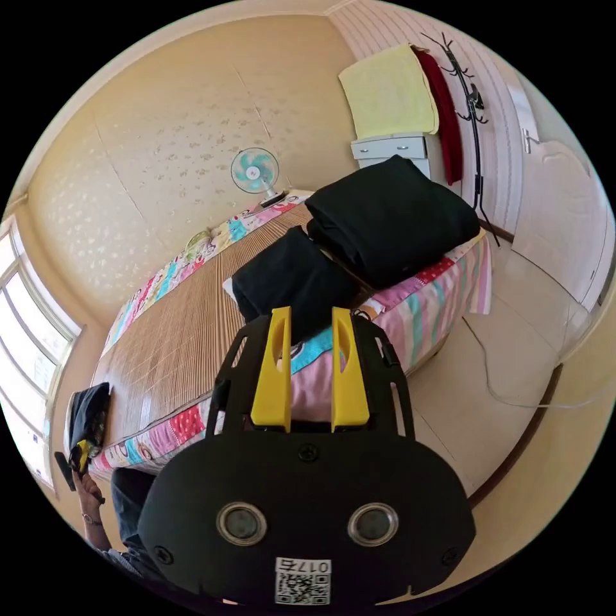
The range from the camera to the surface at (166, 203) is 109 centimetres.
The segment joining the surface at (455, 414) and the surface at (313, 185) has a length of 205 centimetres.
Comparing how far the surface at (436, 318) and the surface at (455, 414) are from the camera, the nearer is the surface at (436, 318).
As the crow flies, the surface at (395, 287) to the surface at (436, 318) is 15 centimetres.
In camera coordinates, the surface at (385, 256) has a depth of 28 centimetres.
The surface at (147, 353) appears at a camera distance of 56 centimetres.
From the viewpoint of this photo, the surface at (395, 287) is 34 centimetres away.
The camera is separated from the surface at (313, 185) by 150 centimetres.
